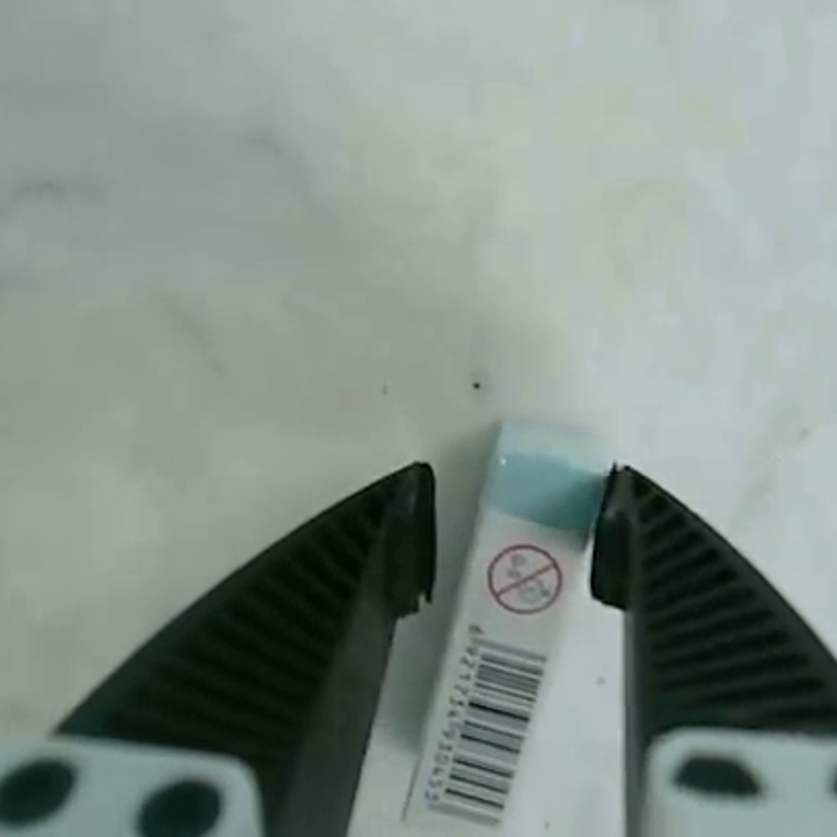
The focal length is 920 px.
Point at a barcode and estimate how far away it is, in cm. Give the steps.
Location: (499, 682)
Edge pixels: (449, 721), (524, 742)
Size in the image = √((524 − 449)² + (742 − 721)²) = 78 px
Actual size ≈ 1.1 cm
Distance from the camera = focal length × actual size / size in the image = 920 × 1.1 / 78 = 13.0 cm
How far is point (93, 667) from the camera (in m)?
0.17
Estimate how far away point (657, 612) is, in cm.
10.0
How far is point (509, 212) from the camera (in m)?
0.15
